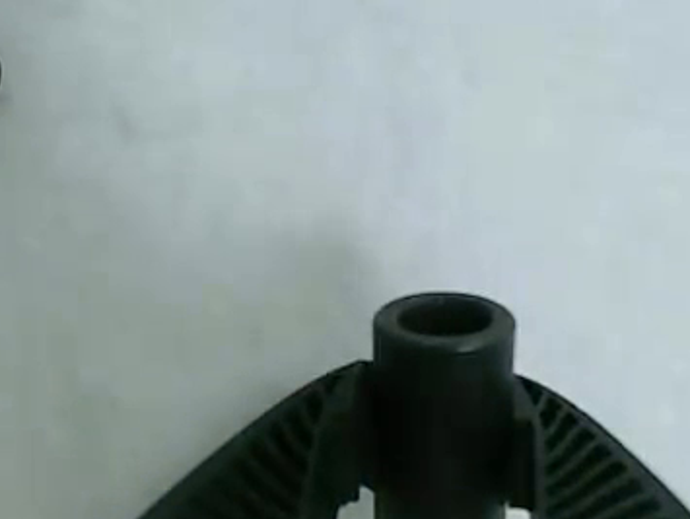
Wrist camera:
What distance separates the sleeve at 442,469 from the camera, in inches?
4.6

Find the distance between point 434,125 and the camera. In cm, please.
15.4

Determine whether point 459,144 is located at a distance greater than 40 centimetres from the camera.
No

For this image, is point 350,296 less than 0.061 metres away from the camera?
No

